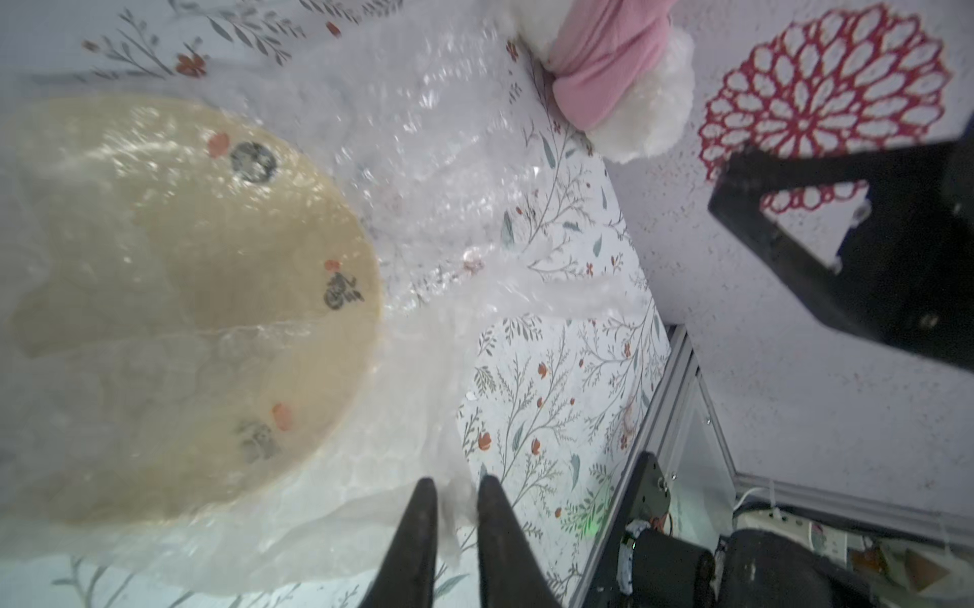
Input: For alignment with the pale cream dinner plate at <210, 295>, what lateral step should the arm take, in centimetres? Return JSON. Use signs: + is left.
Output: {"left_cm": 10.5}
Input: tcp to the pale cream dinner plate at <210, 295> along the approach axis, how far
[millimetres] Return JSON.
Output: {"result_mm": 66}
